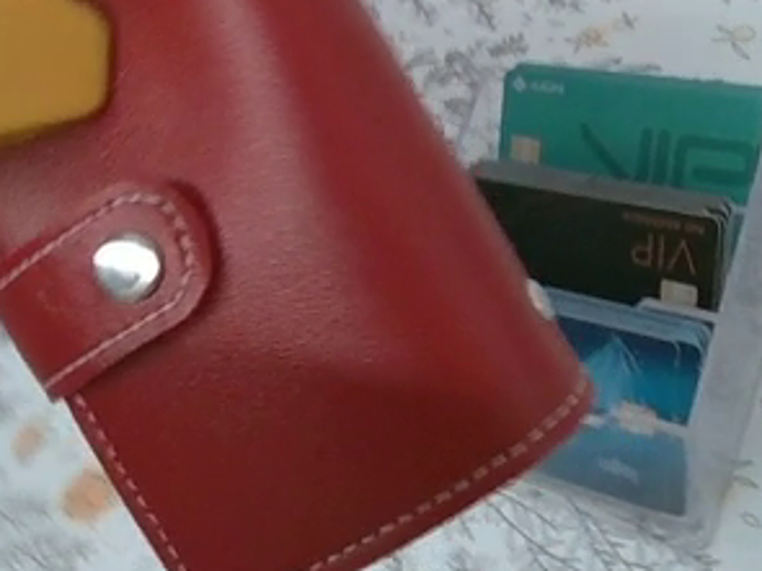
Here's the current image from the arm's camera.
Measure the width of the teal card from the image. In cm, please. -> 3.3
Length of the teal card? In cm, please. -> 8.5
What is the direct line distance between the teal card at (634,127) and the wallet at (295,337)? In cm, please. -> 20.2
